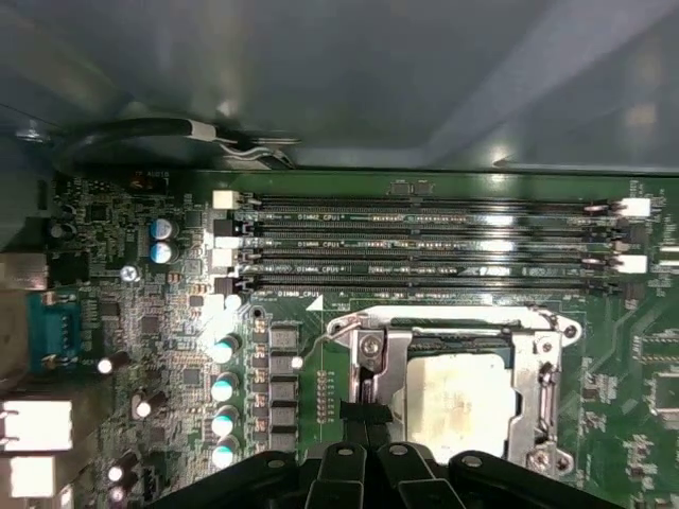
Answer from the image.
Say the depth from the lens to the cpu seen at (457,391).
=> 16.4 cm
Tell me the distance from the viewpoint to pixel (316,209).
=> 16.5 cm
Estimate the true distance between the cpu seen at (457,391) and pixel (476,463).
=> 5.9 cm
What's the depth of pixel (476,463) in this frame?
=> 10.6 cm
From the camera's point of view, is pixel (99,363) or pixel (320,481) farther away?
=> pixel (99,363)
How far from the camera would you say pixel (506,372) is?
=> 16.6 cm
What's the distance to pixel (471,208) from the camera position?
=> 16.6 cm
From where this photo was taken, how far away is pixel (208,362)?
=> 17.0 cm
